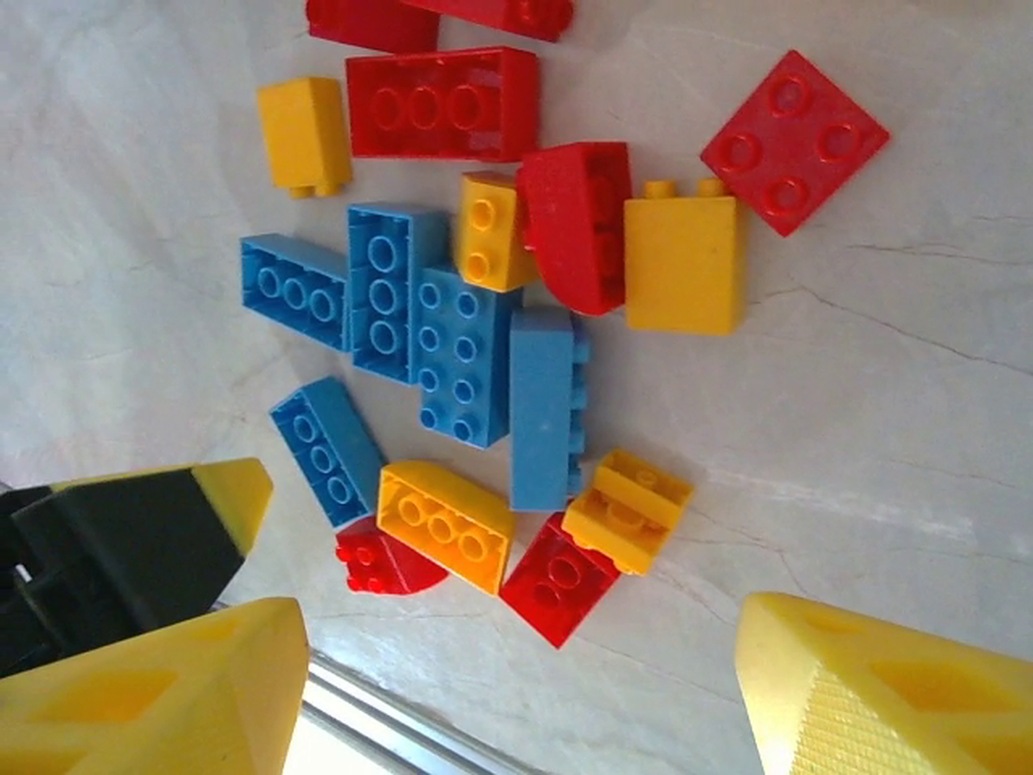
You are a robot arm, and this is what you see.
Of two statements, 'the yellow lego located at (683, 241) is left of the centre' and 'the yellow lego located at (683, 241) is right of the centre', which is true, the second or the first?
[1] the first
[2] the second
[2]
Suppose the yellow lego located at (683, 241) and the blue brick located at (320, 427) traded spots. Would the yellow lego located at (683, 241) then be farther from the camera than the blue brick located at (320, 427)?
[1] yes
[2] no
[1]
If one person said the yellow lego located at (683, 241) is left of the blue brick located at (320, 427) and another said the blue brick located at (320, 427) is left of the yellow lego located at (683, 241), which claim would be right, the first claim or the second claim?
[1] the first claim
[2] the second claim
[2]
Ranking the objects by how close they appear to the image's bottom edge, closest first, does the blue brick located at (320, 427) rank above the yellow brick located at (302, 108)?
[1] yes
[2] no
[1]
